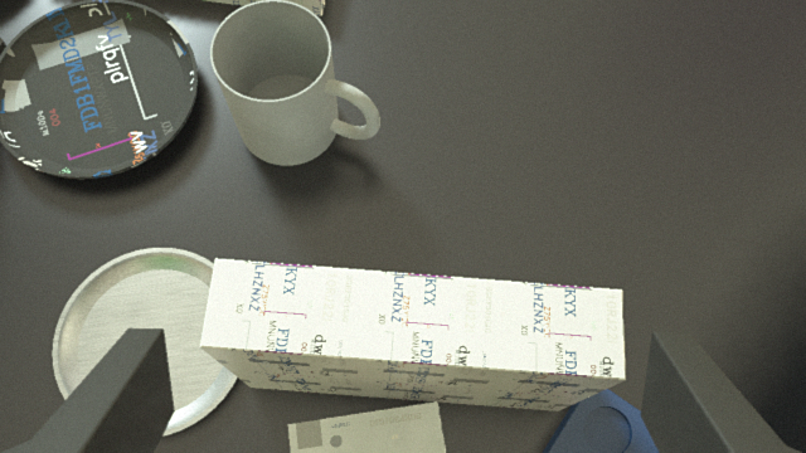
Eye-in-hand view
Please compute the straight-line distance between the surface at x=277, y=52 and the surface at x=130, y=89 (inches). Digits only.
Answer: 4.9
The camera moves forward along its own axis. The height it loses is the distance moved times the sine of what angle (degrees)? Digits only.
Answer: 69
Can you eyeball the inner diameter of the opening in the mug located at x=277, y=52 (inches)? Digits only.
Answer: 3.0
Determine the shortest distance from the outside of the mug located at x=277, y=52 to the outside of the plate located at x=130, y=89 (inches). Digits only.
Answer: 1.2
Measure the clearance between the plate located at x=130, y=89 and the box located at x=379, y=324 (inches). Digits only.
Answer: 5.8
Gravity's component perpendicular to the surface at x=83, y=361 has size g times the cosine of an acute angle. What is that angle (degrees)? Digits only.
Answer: 3
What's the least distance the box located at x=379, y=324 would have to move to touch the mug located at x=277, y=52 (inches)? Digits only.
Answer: 4.8
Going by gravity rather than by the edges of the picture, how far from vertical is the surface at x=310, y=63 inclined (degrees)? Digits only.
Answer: 0
